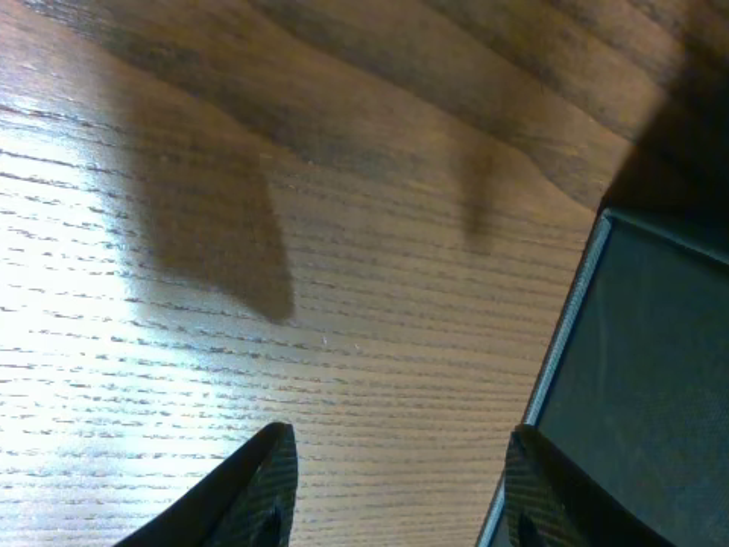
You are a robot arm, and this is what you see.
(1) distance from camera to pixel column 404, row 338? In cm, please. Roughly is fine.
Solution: Roughly 13 cm.
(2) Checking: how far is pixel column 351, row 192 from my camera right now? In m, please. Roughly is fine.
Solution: Roughly 0.11 m.
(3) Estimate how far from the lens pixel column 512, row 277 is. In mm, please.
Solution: Roughly 128 mm.
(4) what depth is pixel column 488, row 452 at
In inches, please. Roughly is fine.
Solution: Roughly 6 in.
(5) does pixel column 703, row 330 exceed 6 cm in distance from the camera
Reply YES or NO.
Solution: YES.
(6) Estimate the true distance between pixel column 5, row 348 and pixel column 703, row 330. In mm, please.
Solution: Roughly 144 mm.
